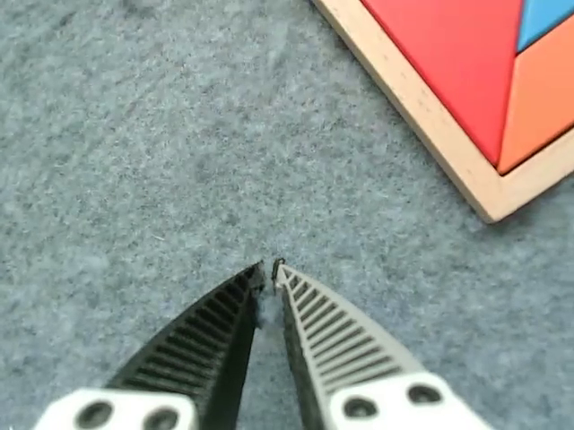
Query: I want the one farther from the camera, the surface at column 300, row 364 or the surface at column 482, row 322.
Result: surface at column 482, row 322
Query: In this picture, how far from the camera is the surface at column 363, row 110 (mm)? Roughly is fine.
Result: 134
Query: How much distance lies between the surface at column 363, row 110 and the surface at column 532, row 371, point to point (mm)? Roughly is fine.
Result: 94
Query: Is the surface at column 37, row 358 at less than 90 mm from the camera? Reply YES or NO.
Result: NO
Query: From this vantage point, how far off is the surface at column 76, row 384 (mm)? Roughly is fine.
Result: 145
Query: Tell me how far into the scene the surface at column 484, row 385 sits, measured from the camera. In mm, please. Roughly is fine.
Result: 122
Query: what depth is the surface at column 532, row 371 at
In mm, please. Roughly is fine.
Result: 120
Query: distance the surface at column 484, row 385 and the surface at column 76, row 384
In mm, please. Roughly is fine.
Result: 137
